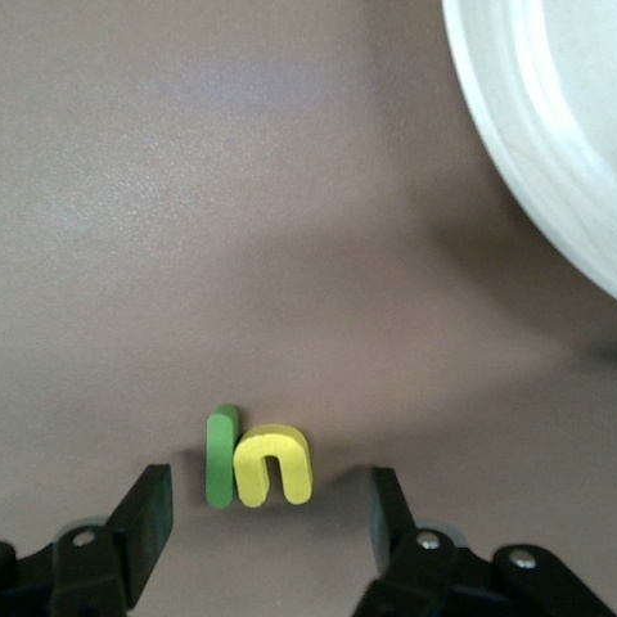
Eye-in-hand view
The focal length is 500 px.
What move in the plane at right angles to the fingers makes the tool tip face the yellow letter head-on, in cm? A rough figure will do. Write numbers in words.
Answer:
Zero centimetres right; two centimetres up
